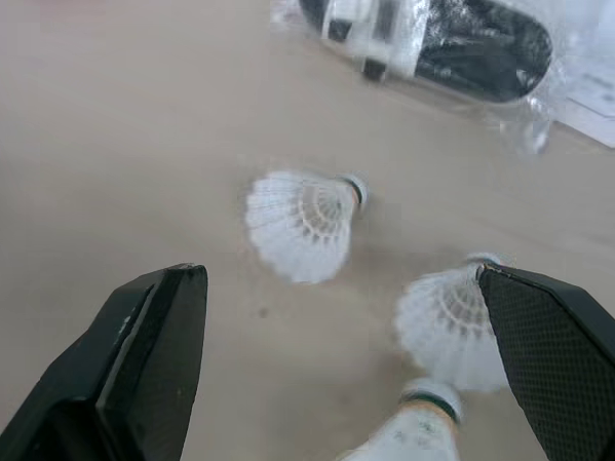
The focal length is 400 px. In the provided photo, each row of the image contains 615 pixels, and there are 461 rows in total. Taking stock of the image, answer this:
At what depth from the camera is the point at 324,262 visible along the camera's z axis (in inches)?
8.66

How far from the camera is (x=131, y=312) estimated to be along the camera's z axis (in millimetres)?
68

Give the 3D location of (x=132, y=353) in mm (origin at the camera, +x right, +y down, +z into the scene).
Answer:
(-27, 19, 61)

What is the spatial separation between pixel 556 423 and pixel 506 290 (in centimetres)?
2.8

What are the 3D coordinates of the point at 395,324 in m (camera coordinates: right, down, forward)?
(0.044, 0.047, 0.202)

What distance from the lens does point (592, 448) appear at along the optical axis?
0.06 metres

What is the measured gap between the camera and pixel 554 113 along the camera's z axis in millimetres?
353

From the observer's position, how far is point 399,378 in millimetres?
182

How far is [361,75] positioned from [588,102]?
0.21 metres

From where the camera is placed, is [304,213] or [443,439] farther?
[304,213]

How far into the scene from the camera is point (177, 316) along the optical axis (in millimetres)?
75

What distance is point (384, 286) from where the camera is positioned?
0.22 m

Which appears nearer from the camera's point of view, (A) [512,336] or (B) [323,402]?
(A) [512,336]

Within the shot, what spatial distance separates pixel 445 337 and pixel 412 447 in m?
0.07

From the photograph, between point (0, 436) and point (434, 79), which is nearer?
point (0, 436)

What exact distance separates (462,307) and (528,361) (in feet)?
0.40

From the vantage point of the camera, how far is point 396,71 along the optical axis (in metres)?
0.37

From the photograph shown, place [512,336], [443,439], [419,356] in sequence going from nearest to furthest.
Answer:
[512,336], [443,439], [419,356]

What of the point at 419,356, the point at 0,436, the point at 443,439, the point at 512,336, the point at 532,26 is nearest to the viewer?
the point at 0,436

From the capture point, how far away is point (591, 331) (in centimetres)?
6.6

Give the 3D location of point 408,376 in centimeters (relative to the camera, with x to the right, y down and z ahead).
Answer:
(4.6, 6.7, 18.3)

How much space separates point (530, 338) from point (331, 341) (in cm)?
11.7

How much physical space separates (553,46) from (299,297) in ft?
0.96
